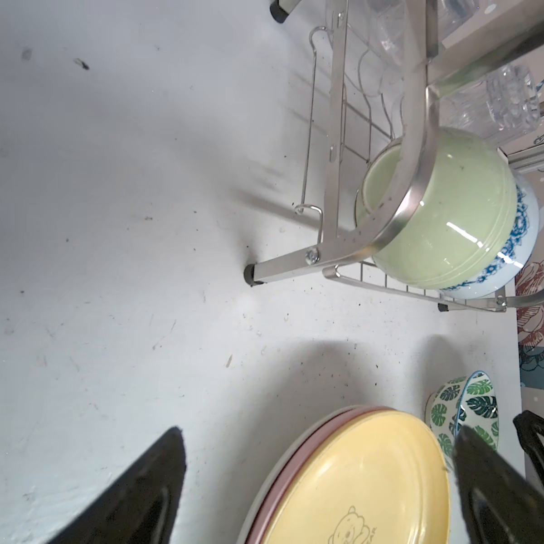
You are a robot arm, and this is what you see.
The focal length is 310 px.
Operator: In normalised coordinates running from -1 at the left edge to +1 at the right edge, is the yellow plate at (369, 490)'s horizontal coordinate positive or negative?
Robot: positive
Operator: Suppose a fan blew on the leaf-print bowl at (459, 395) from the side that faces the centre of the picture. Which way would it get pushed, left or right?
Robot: right
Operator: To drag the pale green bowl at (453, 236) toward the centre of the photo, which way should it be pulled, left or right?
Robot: left
